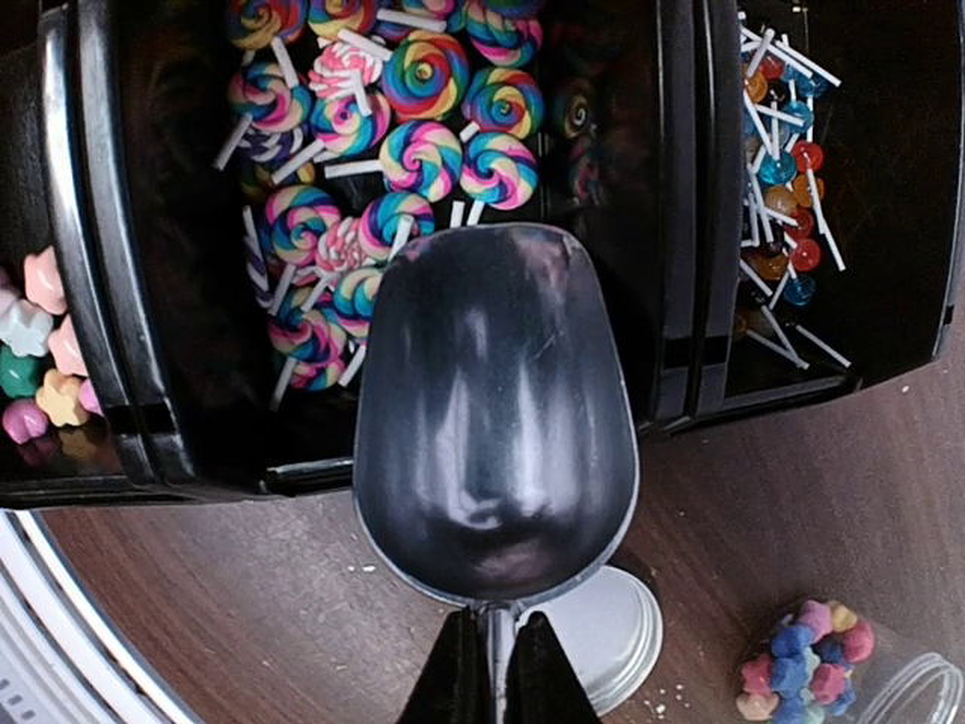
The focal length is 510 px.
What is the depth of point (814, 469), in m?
0.22
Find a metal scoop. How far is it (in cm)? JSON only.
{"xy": [498, 474], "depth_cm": 9.5}
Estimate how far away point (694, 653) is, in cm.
21.3
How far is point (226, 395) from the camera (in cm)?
11.7
